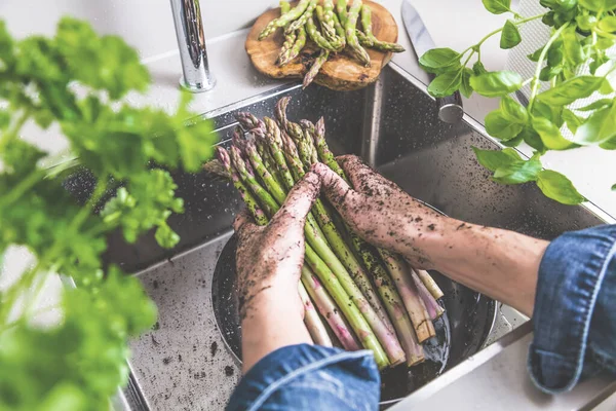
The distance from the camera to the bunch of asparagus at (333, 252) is 23.5 inches.
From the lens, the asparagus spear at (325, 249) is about 23.1 inches away.
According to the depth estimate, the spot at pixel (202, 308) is 25.3 inches from the camera.
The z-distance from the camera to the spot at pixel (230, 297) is 24.5 inches.
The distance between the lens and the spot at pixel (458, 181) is 26.1 inches.
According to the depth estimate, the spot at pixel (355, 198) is 23.2 inches from the camera.
